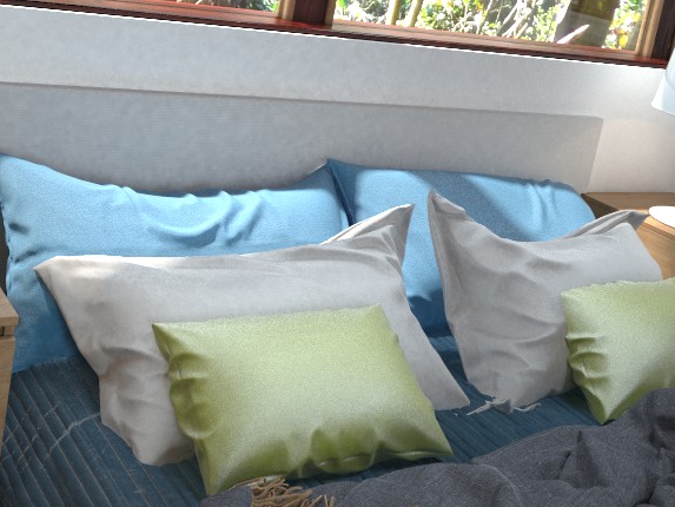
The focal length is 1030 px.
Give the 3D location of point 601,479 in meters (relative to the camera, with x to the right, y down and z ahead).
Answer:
(0.40, 0.33, 1.65)

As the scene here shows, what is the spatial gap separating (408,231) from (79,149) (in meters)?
0.79

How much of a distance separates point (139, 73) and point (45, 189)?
395 millimetres

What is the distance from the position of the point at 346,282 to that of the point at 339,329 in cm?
20

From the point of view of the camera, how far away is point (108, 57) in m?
2.20

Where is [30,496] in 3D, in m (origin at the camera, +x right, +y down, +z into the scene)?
(-0.49, 0.38, 1.71)

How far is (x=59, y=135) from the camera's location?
217 cm

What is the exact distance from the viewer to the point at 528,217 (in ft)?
8.95

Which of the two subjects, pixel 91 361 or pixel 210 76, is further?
pixel 210 76

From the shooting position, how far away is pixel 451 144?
2776 mm

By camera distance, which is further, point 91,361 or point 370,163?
point 370,163

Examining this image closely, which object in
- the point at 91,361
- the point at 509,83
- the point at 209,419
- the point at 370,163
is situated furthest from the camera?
the point at 509,83

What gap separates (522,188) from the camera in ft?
9.17

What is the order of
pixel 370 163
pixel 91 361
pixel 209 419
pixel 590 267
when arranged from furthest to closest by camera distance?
1. pixel 370 163
2. pixel 590 267
3. pixel 91 361
4. pixel 209 419

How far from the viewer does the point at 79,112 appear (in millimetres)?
2174

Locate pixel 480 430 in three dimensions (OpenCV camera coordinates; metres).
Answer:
(0.27, 0.33, 2.05)

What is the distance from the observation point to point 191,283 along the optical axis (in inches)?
74.9

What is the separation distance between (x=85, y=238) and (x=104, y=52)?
459 millimetres

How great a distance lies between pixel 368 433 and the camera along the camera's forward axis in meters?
1.78

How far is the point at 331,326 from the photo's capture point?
1.87 metres

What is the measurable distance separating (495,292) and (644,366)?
0.33 m

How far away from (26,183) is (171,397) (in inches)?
21.9
